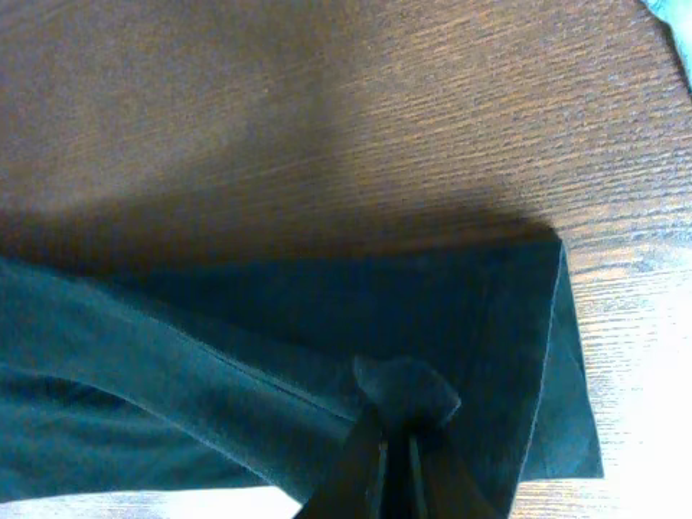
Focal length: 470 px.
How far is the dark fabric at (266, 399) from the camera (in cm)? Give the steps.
Actual span: about 11.3 cm
Edges: (262, 264), (270, 483)
Apparent span = sqrt((270 - 262)^2 + (483 - 264)^2) = 219 px
Distance = focal length * actual span / apparent span = 470 * 11.3 / 219 = 24.3 cm
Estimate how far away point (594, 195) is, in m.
0.174
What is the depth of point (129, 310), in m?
0.243
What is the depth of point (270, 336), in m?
0.226
